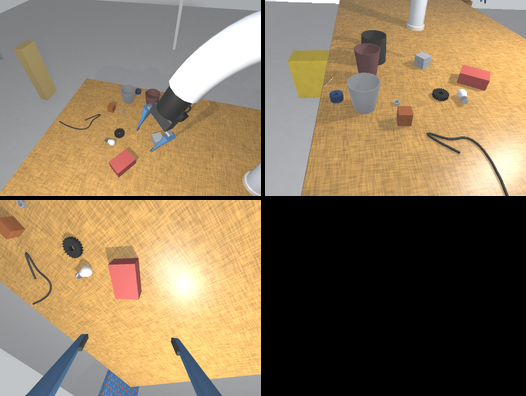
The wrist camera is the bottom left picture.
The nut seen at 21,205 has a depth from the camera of 0.30 metres.
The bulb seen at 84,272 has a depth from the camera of 0.33 metres.
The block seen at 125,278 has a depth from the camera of 0.30 metres.
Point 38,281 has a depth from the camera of 0.42 metres.
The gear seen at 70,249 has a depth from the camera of 0.32 metres.
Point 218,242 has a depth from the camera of 0.25 metres.
